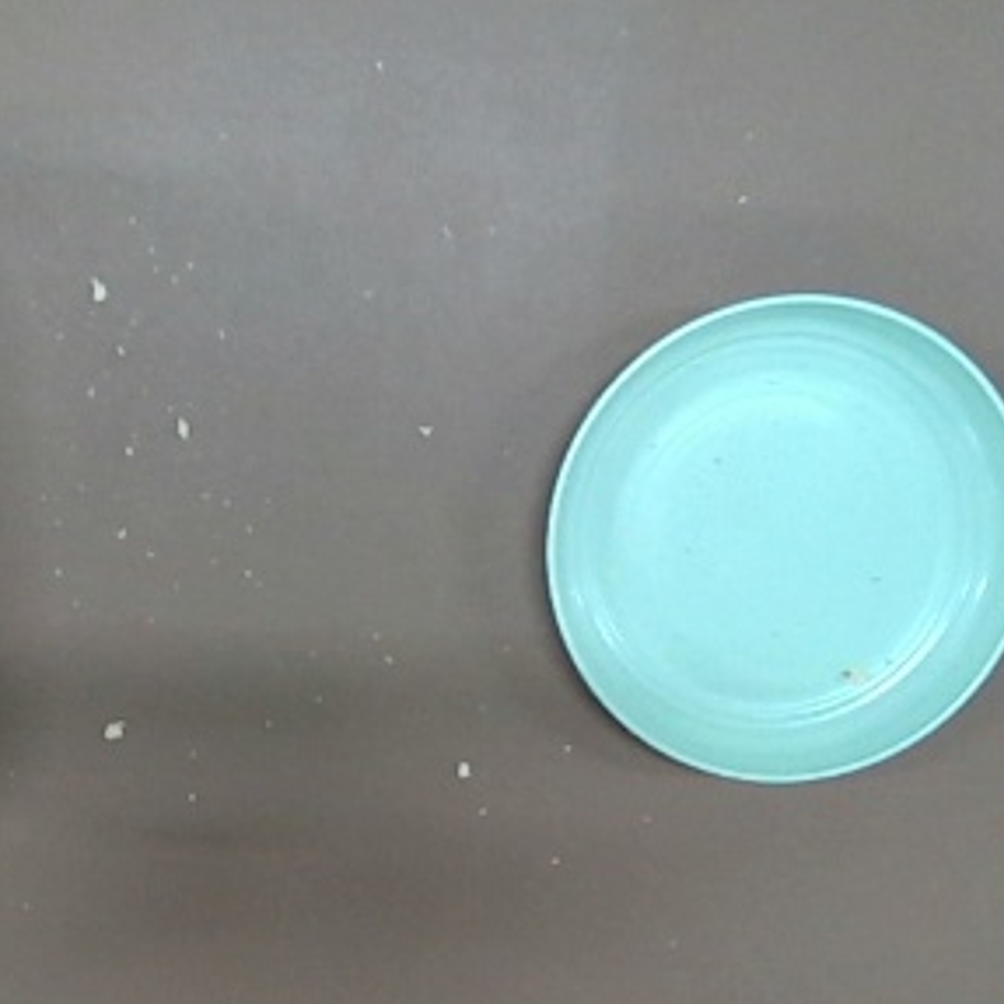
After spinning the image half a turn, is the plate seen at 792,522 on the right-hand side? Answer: No.
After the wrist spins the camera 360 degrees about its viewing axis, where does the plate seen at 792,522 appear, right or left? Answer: Right.
